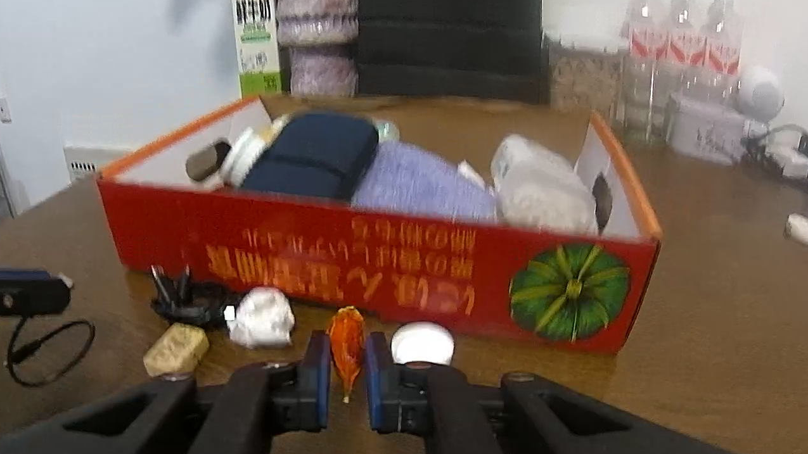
In the picture, is moving to the white paper wad from the centre a move away from or towards the left edge?

Towards.

Suppose I mirror this picture across its vertical axis. Would the milk carton at 255,33 then appear on the right or left?

Right.

Which side of the frame, right or left, holds the white paper wad?

Left.

If the arm must stay on the far side of the beige block at 174,347 from the white cap at 423,344, which side of the beige block at 174,347 should it be on, right or left?

Left.

In a camera frame with z pointing forward, is the z-offset from the beige block at 174,347 to the crumpled orange wrapper positive or negative?

Negative.

Of right or left, which half of the picture contains the beige block at 174,347?

Left.

